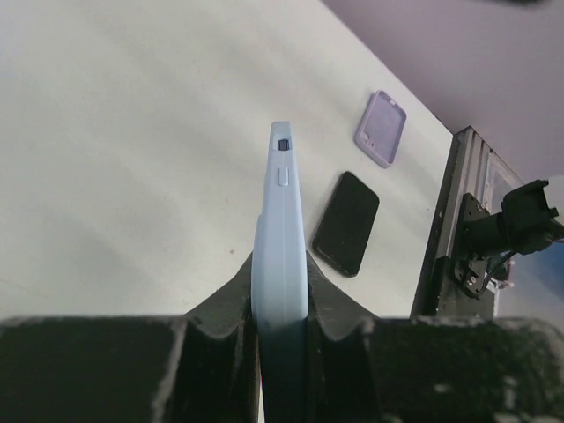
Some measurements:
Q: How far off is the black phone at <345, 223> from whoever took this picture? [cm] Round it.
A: 45
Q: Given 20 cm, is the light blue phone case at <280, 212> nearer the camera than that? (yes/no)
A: Yes.
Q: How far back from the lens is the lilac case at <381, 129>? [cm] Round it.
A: 58
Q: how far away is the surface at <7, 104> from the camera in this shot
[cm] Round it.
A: 30
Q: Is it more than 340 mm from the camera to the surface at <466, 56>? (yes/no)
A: Yes.
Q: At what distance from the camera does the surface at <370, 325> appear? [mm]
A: 37
